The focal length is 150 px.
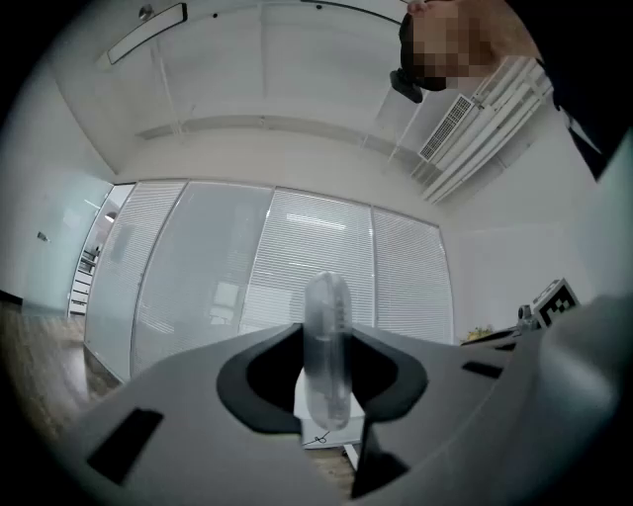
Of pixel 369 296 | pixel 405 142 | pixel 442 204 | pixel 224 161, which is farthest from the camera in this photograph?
pixel 442 204

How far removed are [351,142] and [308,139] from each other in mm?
649

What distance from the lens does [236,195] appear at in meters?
1.303

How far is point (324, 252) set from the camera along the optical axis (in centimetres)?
125.8

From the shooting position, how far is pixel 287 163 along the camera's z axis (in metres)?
1.539

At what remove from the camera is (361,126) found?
153.9cm

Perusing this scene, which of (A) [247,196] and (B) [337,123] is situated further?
(B) [337,123]

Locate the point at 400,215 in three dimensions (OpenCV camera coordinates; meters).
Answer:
(0.960, -0.418, 1.570)

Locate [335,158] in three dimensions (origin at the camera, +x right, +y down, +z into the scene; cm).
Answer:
(23.9, -119.3, 171.2)

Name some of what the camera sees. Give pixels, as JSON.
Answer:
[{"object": "calculator", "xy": [326, 341]}]

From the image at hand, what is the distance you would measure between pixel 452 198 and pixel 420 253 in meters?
1.396

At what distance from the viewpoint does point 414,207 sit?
1.684 m

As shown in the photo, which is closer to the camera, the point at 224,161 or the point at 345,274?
the point at 345,274

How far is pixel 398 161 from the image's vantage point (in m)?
1.983

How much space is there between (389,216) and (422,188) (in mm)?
1049

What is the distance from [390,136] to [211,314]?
9.043 feet

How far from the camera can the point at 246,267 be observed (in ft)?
3.585

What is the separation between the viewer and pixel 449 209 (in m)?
1.835
